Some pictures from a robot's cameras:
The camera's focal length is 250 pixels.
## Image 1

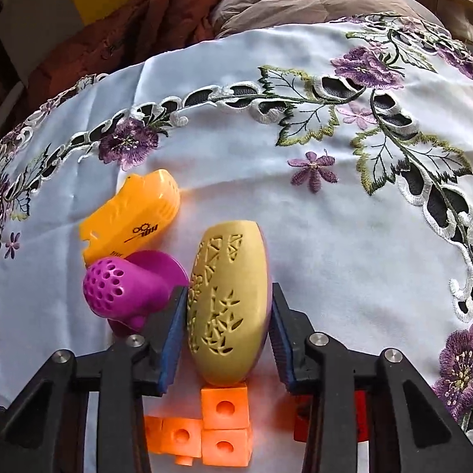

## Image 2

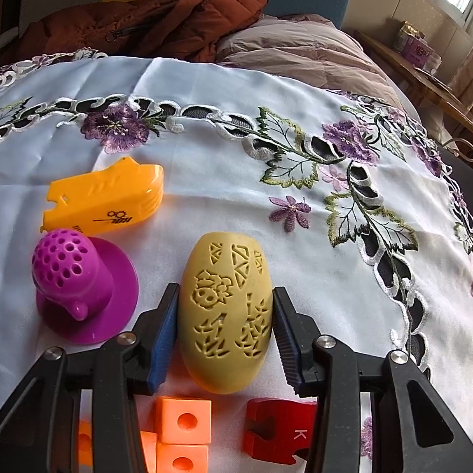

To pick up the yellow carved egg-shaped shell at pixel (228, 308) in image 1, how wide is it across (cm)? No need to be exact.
I'd put it at 4 cm.
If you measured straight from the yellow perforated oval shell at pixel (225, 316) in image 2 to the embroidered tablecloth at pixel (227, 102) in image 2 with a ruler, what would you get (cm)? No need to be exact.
About 19 cm.
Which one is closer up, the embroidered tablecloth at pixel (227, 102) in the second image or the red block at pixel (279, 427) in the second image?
That would be the red block.
